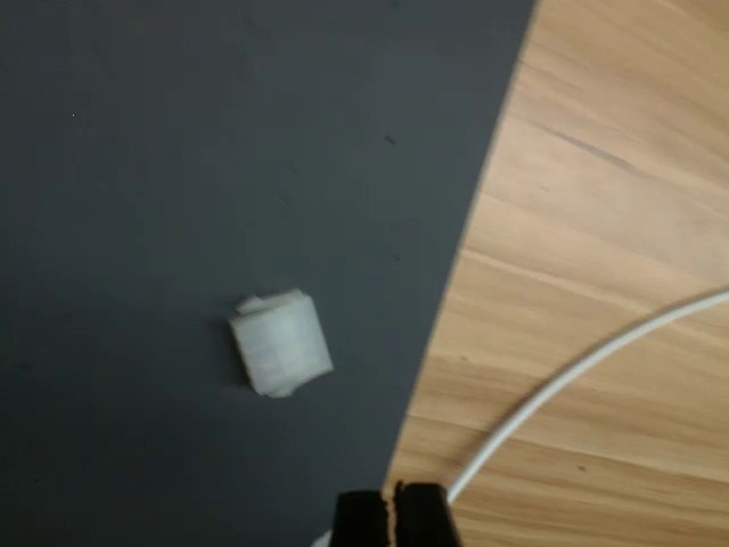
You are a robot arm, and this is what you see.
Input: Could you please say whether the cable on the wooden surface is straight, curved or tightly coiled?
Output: Gently curved
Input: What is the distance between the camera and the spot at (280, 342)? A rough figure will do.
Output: 21 centimetres
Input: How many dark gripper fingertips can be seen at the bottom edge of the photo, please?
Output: There are two dark gripper fingertips at the bottom edge.
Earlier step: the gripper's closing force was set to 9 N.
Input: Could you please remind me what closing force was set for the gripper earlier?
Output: The gripper's closing force was set to 9 N.
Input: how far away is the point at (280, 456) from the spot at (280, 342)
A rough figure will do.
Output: 4 centimetres
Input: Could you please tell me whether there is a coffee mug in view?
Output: No, there is no coffee mug in view.
